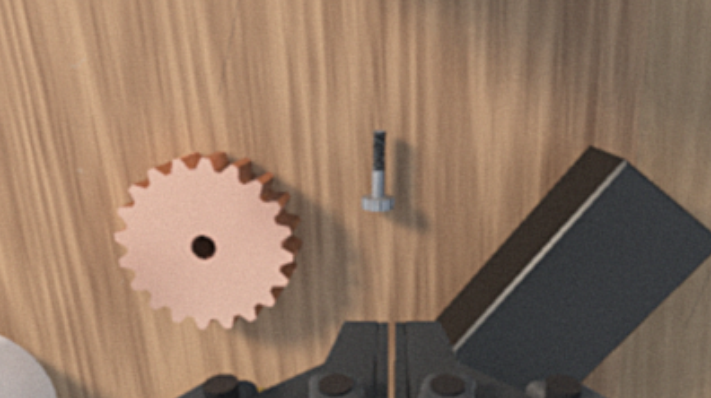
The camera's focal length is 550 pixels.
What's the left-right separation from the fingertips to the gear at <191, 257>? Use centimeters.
About 5.7 centimeters left, I think.
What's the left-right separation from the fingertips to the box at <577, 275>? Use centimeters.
About 4.6 centimeters right, I think.
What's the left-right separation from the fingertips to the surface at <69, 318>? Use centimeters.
About 10.5 centimeters left, I think.
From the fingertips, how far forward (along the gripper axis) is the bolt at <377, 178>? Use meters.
About 0.066 meters along the axis.
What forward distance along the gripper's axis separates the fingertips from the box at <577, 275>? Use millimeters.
42 millimeters ahead.
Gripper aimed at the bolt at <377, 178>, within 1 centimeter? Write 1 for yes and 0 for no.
0
